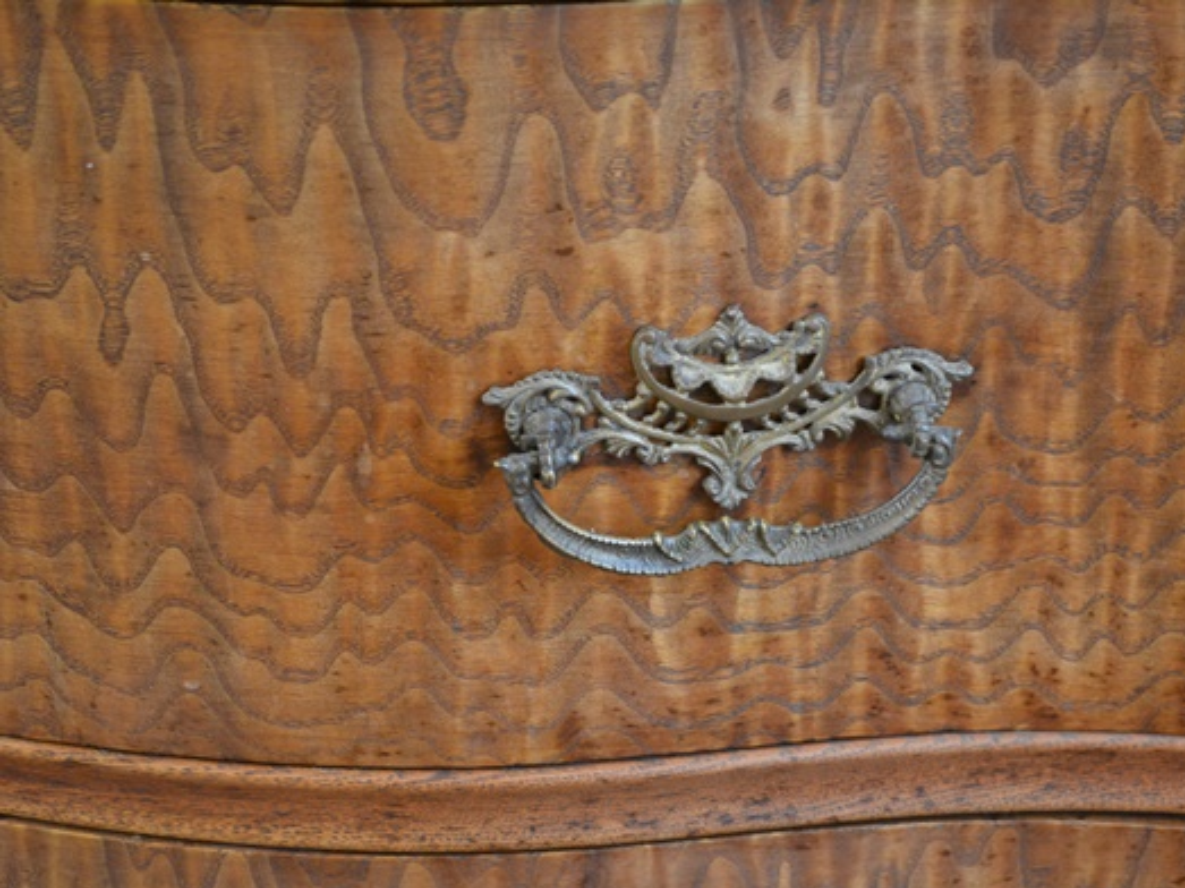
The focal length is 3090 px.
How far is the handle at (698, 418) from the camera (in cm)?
75.5
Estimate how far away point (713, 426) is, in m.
0.742
